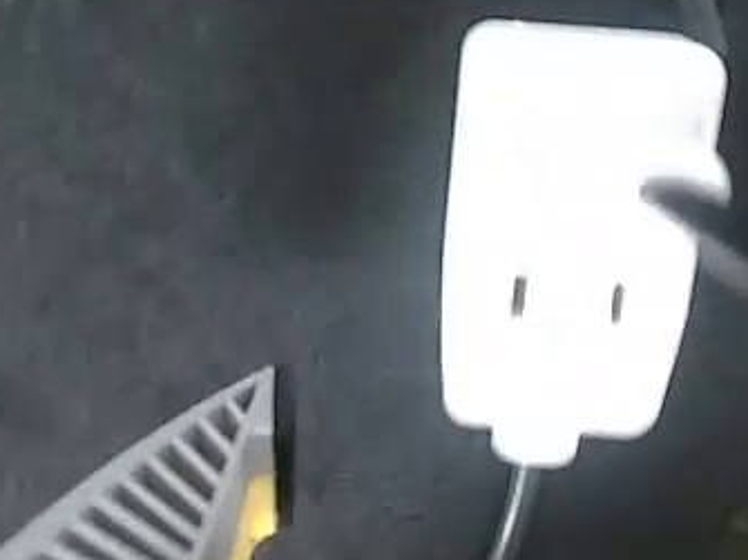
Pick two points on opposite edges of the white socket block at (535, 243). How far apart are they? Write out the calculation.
Actual size ≈ 3.0 cm
Endpoints: (445, 235), (694, 258)
Size in pixels = sqrt((694 - 445)^2 + (258 - 235)^2) = 250 px
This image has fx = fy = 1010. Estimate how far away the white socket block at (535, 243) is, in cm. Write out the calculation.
Distance = focal length * actual size / size in pixels = 1010 * 3.0 / 250 = 12.1 cm
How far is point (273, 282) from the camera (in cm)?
14.6
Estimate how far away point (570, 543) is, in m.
0.16
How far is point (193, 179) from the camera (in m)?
0.14
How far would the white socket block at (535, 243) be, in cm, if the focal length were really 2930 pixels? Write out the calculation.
Distance = focal length * actual size / size in pixels = 2930 * 3.0 / 250 = 35.2 cm
